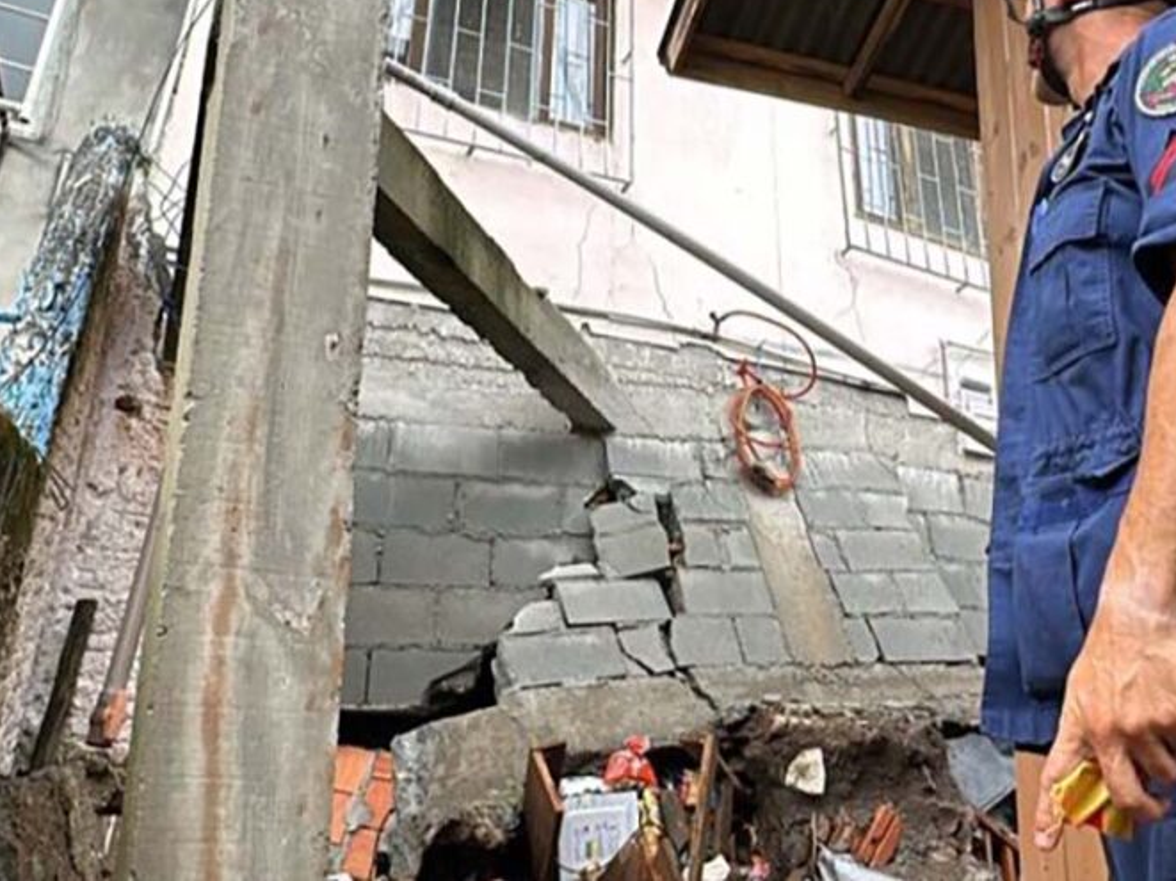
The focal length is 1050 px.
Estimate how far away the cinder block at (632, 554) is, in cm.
403.9
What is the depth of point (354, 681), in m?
3.48
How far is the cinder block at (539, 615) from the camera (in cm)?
372.7
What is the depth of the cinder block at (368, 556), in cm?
372.9
